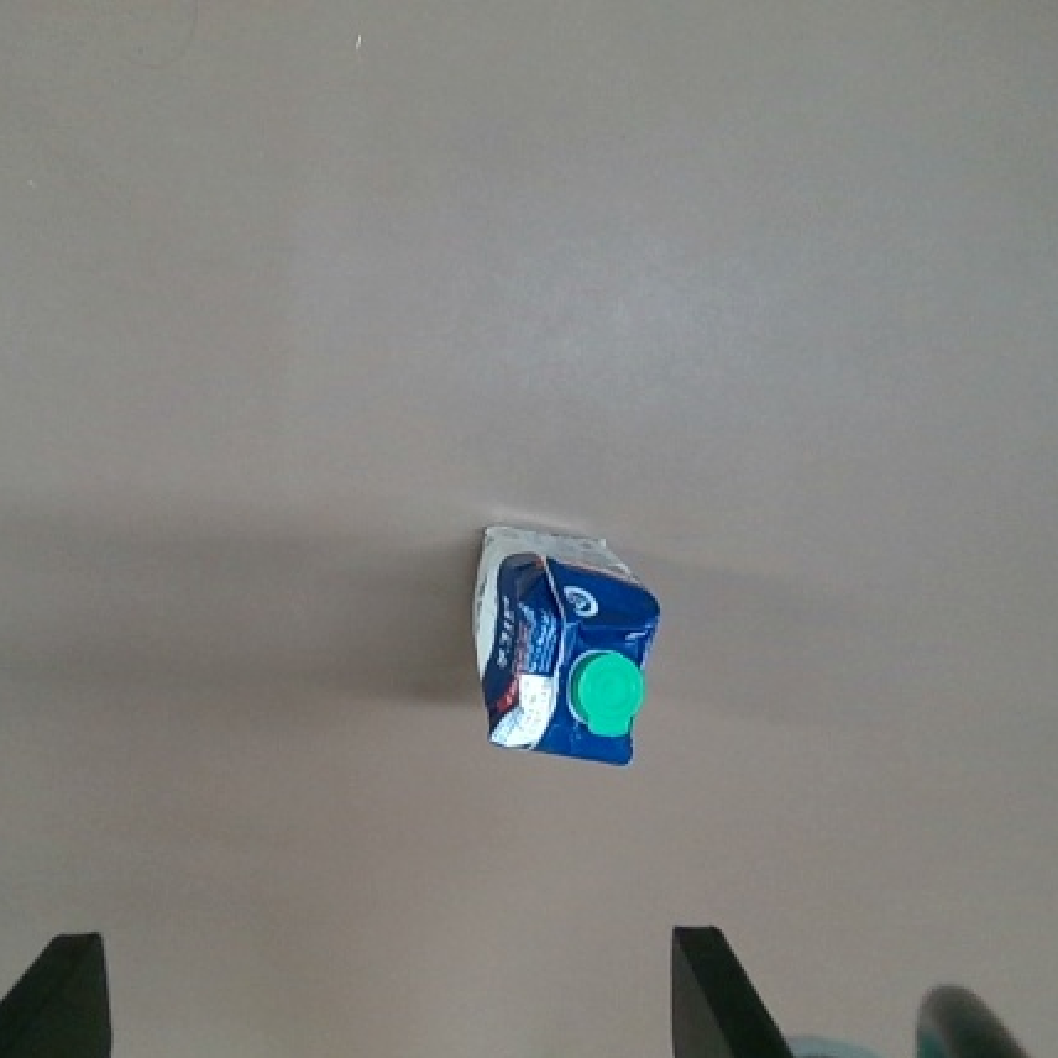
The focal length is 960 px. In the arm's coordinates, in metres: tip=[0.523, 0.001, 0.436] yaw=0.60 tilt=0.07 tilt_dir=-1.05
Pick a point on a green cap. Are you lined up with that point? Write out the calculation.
Green cap: at (604, 685)
Where the gripper would land: (432, 562)
Error right in the image ≈ 0.077 m
Error up in the image ≈ -0.026 m
Image right, in the arm's axes = (cos(yaw), sin(yaw)) = (cos(0.60), sin(0.60)) = (0.825, 0.565)
Image up, in the arm's axes = (-sin(yaw), cos(yaw)) = (-0.565, 0.825)
Move = error right × image right + error up × image up = 0.077 × (0.825, 0.565) + (-0.026) × (-0.565, 0.825) = (0.078, 0.022) m
New position = tip + move = (0.523, 0.001) + (0.078, 0.022) = (0.601, 0.023) m
Distance to move = √(0.078² + 0.022²) = 0.081 m
Lined up (within 0.02 m)? 0.081 ≥ 0.02, so no
